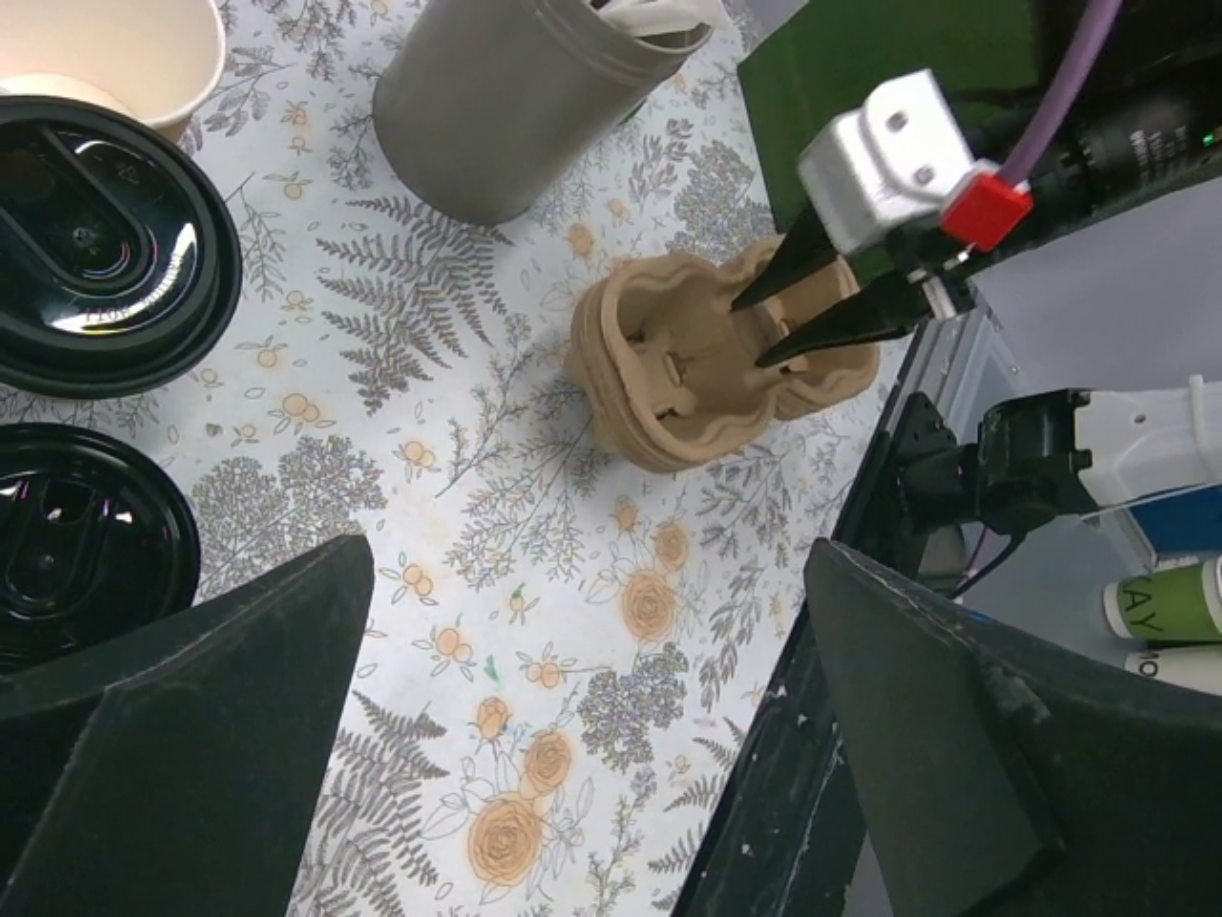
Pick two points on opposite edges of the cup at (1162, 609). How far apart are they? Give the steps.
True size ≈ 7.2 cm
Edges: (1162, 572), (1162, 640)
Size in the image = 640 - 572 = 68 px
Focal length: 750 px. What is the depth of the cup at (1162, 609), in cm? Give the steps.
Distance = focal length · true size / size in the image = 750 · 7.2 / 68 = 79.4 cm
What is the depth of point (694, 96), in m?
0.57
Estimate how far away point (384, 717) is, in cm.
33.7
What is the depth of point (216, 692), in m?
0.09
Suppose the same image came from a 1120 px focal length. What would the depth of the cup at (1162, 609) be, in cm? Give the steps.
Distance = focal length · true size / size in the image = 1120 · 7.2 / 68 = 118.6 cm
